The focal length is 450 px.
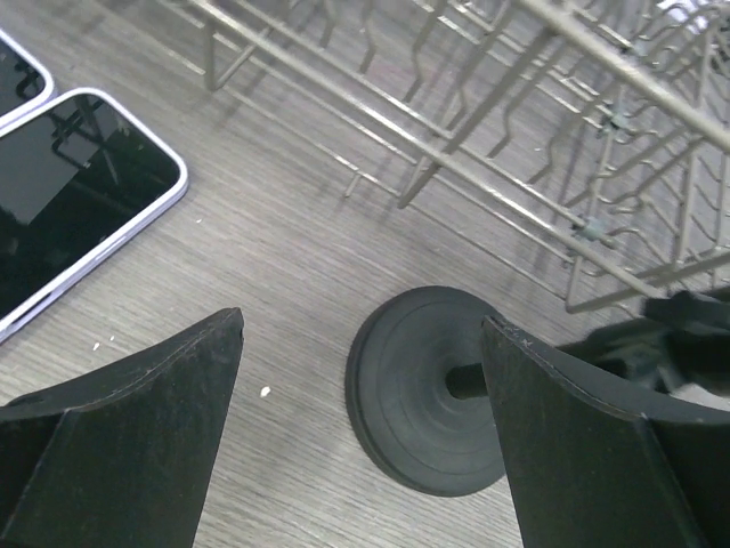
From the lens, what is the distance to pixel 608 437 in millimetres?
72

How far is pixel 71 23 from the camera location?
0.806 ft

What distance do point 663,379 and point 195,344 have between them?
131 millimetres

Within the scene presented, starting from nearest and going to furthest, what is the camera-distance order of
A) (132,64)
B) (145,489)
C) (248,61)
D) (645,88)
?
(145,489)
(645,88)
(132,64)
(248,61)

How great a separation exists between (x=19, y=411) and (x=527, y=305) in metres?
0.270

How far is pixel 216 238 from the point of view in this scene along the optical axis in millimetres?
236

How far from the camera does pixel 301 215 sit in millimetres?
255

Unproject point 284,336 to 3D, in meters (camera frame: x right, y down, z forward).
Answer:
(-0.043, 0.033, 0.232)

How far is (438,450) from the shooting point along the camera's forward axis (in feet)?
0.784

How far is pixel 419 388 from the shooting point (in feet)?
0.805

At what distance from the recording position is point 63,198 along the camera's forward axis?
0.682ft

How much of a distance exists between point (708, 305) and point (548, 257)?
7.11 inches

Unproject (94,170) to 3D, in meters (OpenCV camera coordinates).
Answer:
(-0.133, -0.050, 0.216)

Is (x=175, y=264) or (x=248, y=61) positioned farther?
(x=248, y=61)

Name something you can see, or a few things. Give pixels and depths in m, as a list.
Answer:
- black round-footed stand (428, 393): 0.246 m

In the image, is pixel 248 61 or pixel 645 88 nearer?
pixel 645 88

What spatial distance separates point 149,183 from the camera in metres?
0.224

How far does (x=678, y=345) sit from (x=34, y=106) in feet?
0.939
